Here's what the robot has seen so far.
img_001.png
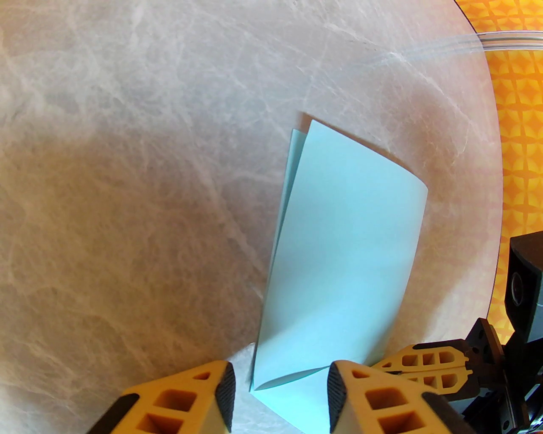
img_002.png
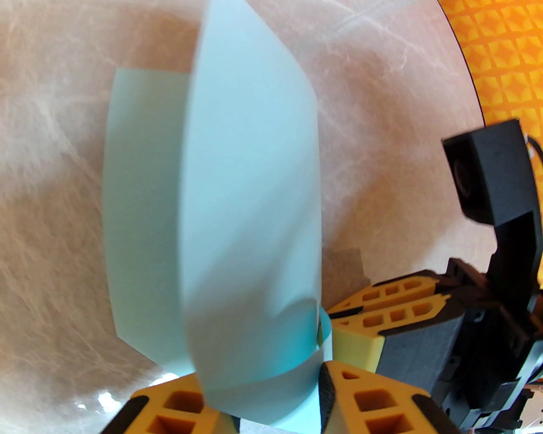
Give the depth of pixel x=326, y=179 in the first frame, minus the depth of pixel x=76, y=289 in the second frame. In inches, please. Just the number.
1.2
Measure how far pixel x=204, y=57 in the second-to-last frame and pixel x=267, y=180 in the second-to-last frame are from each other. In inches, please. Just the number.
1.8
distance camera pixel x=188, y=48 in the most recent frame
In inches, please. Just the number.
3.9
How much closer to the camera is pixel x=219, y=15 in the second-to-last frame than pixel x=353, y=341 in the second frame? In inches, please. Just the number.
1.5
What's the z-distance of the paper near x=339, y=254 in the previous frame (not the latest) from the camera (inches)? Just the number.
4.7
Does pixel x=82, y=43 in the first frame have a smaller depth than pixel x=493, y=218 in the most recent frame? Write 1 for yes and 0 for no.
1
